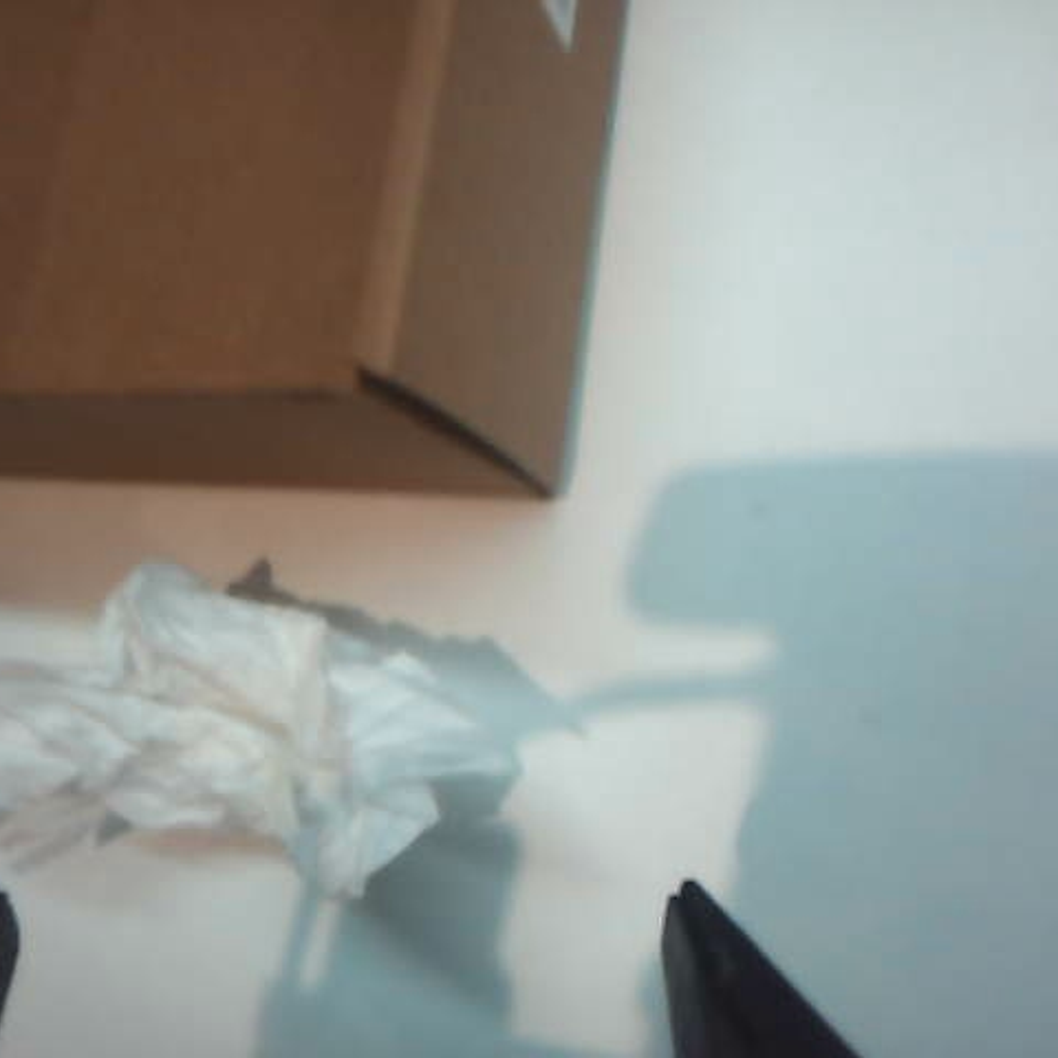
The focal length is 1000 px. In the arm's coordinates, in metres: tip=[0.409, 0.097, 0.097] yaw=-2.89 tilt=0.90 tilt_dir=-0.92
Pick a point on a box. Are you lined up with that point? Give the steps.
Box: pixel (170, 241)
Going straight down, the gripper lands at: (578, 871)
Offset right in the image ≈ -0.090 m
Offset up in the image ≈ 0.127 m
Image right, in the arm's axes = (cos(yaw), sin(yaw)) = (cos(-2.89), sin(-2.89)) = (-0.969, -0.249)
Image up, in the arm's axes = (-sin(yaw), cos(yaw)) = (0.249, -0.969)
Move = offset right * image right + offset up * image up = -0.090 * (-0.969, -0.249) + 0.127 * (0.249, -0.969) = (0.119, -0.101) m
Target = tip + move = (0.409, 0.097) + (0.119, -0.101) = (0.528, -0.004) m
Length of the move = sqrt(0.119^2 + (-0.101)^2) = 0.156 m
Lined up (within 0.02 m)? 0.156 >= 0.02, so no
